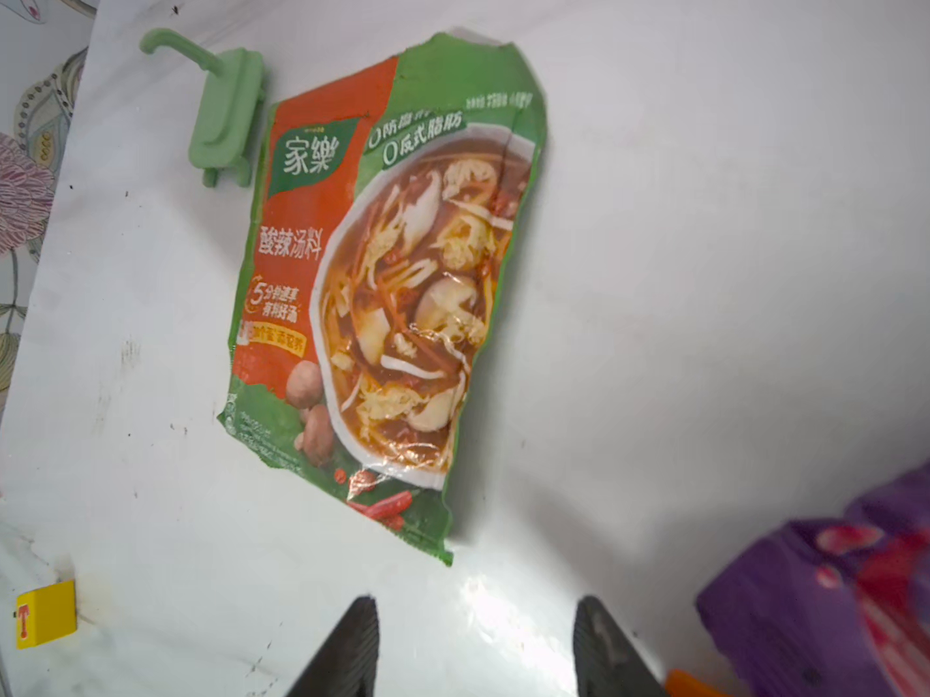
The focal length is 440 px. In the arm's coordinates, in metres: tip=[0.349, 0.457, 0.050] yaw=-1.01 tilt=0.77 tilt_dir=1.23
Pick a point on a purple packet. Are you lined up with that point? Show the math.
Purple packet: at (919, 611)
Spot straight below the gripper: (527, 575)
Gap right in the image ≈ 0.074 m
Gap up in the image ≈ 0.013 m, ignoring height (the point only appears below the landing spot because of the viewpoint)
Image right, in the arm's axes = (cos(yaw), sin(yaw)) = (cos(-1.01), sin(-1.01)) = (0.532, -0.847)
Image up, in the arm's axes = (-sin(yaw), cos(yaw)) = (0.847, 0.532)
Move = gap right × image right + gap up × image up = 0.074 × (0.532, -0.847) + 0.013 × (0.847, 0.532) = (0.050, -0.056) m
New position = tip + move = (0.349, 0.457) + (0.050, -0.056) = (0.399, 0.401) m
Distance to move = √(0.050² + (-0.056)²) = 0.075 m
Lined up (within 0.02 m)? 0.075 ≥ 0.02, so no
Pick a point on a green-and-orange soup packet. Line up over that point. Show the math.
Green-and-orange soup packet: at (384, 299)
Spot straight below the gripper: (527, 575)
Gap right in the image ≈ -0.040 m
Gap up in the image ≈ 0.076 m
Image right, in the arm's axes = (cos(yaw), sin(yaw)) = (cos(-1.01), sin(-1.01)) = (0.532, -0.847)
Image up, in the arm's axes = (-sin(yaw), cos(yaw)) = (0.847, 0.532)
Move = gap right × image right + gap up × image up = -0.040 × (0.532, -0.847) + 0.076 × (0.847, 0.532) = (0.043, 0.074) m
New position = tip + move = (0.349, 0.457) + (0.043, 0.074) = (0.392, 0.531) m
Distance to move = √(0.043² + 0.074²) = 0.086 m
Lined up to begin with (within 0.02 m)? 0.086 ≥ 0.02, so no
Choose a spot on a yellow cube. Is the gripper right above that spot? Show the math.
Yellow cube: at (46, 614)
Spot straight below the gripper: (527, 575)
Gap right in the image ≈ -0.304 m
Gap up in the image ≈ -0.064 m
Image right, in the arm's axes = (cos(yaw), sin(yaw)) = (cos(-1.01), sin(-1.01)) = (0.532, -0.847)
Image up, in the arm's axes = (-sin(yaw), cos(yaw)) = (0.847, 0.532)
Move = gap right × image right + gap up × image up = -0.304 × (0.532, -0.847) + (-0.064) × (0.847, 0.532) = (-0.216, 0.223) m
New position = tip + move = (0.349, 0.457) + (-0.216, 0.223) = (0.133, 0.680) m
Distance to move = √((-0.216)² + 0.223²) = 0.310 m
Lined up (within 0.02 m)? 0.310 ≥ 0.02, so no
